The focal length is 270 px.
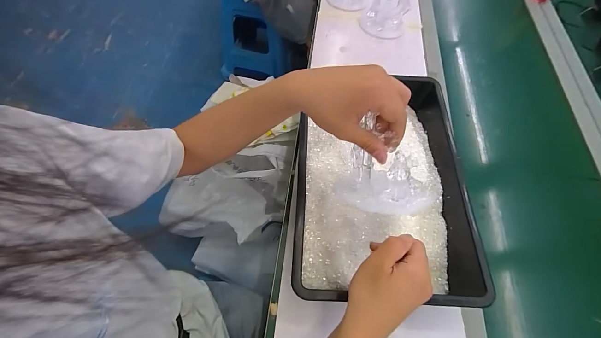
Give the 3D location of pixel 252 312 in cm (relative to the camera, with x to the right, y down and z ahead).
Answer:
(-9.4, 27.9, 52.9)

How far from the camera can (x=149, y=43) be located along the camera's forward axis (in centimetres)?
187.4

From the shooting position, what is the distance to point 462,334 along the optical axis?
41.7 cm

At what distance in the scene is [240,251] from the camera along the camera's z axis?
3.368ft

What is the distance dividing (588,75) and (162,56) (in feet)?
6.970

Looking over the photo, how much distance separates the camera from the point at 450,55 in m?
0.773

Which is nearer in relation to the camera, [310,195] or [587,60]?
[310,195]

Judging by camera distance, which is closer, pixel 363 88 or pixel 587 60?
pixel 363 88

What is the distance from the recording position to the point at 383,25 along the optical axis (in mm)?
736

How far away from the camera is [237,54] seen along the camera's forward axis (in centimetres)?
148.7

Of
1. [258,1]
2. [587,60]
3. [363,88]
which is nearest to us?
[363,88]

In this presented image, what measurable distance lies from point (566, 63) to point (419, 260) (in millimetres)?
863

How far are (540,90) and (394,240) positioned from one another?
783 mm

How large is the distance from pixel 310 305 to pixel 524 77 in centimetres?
88.9

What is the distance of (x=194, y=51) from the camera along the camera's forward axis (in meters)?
1.808

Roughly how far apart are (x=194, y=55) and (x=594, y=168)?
195.2cm

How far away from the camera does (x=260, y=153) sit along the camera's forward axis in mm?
833

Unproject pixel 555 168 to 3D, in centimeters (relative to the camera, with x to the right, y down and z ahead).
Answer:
(61.5, -0.2, 65.7)

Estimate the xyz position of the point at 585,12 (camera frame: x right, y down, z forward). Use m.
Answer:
(0.911, -0.500, 0.869)

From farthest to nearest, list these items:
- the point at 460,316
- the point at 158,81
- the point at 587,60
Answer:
the point at 158,81 → the point at 587,60 → the point at 460,316

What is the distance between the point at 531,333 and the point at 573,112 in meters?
0.559

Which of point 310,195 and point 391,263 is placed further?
point 310,195

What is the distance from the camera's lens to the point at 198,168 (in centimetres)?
43.8
